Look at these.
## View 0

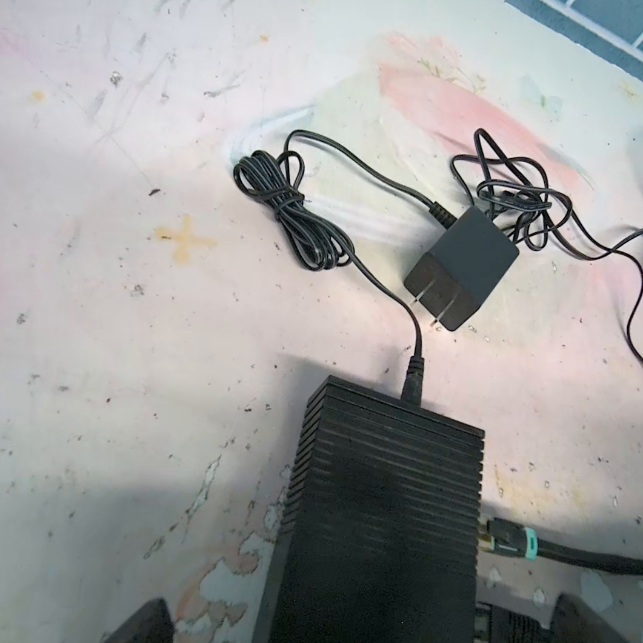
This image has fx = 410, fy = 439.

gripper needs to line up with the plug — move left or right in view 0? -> right
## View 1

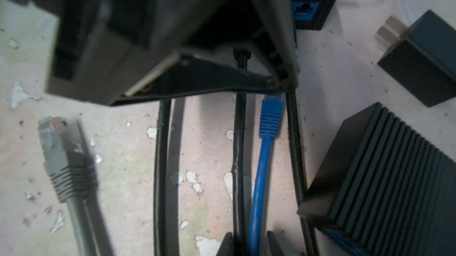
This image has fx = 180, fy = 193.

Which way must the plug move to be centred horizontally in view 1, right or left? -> left
